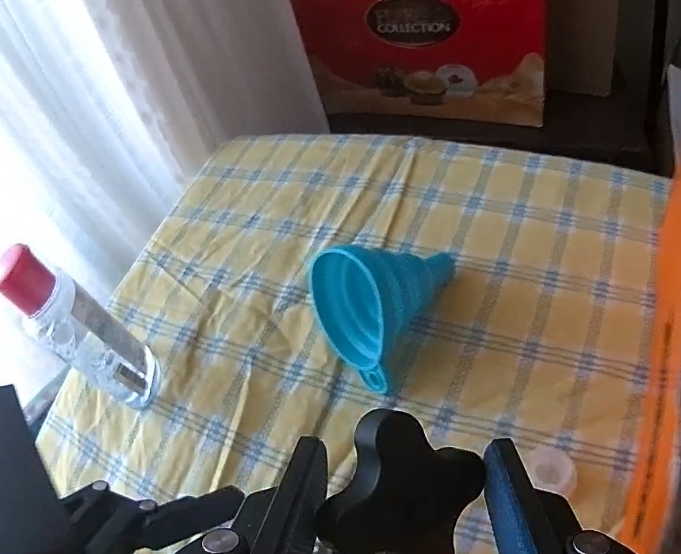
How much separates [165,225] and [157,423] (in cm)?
16.9

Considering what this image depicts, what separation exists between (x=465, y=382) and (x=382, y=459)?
0.139 metres

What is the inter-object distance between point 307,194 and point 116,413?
0.641 ft

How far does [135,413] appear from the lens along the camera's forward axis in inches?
10.82

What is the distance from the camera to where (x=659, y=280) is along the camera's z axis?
0.724 feet

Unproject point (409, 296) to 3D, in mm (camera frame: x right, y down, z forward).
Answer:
(32, 9, 226)

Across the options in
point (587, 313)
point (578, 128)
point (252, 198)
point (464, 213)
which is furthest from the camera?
point (578, 128)

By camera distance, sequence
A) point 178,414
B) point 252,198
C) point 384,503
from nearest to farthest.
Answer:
point 384,503 → point 178,414 → point 252,198

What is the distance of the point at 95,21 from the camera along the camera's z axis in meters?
0.305

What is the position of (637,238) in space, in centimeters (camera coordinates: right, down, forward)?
(17.4, -2.7, 25.1)

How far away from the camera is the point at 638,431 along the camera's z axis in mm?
188

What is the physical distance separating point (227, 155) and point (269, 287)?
0.166 metres

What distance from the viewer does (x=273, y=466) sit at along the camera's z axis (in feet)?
0.749

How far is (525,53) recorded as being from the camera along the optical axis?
1.690 ft

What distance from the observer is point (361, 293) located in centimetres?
26.3

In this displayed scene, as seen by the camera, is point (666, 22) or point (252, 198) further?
point (666, 22)

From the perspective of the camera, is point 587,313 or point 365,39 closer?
point 587,313

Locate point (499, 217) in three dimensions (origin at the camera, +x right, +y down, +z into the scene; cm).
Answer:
(9.6, -3.8, 28.7)

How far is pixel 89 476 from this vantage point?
0.836 ft

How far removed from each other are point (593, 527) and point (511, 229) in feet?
0.573

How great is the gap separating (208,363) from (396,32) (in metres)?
0.474

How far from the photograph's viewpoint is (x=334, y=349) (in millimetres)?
259

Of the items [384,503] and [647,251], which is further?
[647,251]
